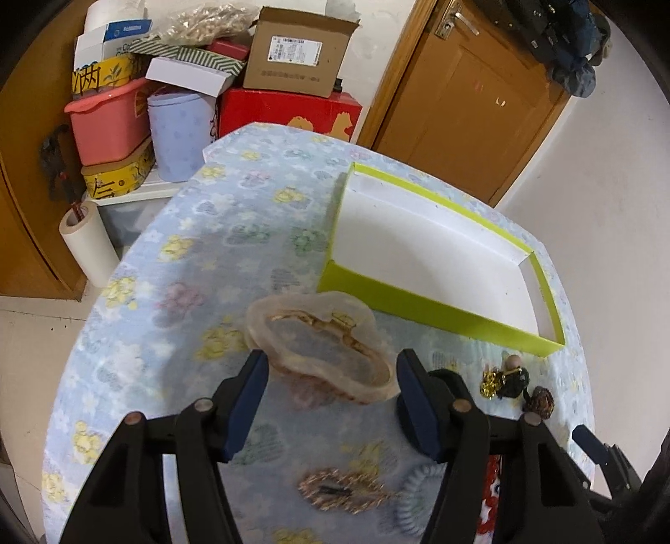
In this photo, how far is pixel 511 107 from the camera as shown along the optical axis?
2.270 ft

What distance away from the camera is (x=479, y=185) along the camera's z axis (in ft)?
3.571

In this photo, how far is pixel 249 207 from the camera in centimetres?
21.3

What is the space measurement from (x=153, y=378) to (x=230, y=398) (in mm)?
81

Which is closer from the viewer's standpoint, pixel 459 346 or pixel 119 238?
pixel 459 346

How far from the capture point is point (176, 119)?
0.434 meters

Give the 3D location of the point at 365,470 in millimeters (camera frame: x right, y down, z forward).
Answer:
(20, 107, 121)

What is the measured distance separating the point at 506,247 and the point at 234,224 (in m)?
0.329

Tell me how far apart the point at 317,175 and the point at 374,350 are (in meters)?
0.212

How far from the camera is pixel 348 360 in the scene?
0.158 metres

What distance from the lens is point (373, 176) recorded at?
0.255 metres

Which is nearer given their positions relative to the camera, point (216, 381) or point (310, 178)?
point (216, 381)

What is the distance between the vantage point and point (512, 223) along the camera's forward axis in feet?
1.266

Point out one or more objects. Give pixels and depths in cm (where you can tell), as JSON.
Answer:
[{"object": "gold brooch", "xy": [339, 494], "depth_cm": 10.9}, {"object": "translucent peach bangle", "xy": [318, 347]}, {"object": "pale blue coil tie", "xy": [419, 498]}, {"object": "shallow lime-green box", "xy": [436, 312], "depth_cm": 17.7}]

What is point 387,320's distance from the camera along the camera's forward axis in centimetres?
18.7

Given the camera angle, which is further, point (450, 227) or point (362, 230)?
point (450, 227)

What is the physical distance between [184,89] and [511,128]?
49.46 inches

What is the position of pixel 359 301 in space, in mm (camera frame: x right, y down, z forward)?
(15, 8, 138)
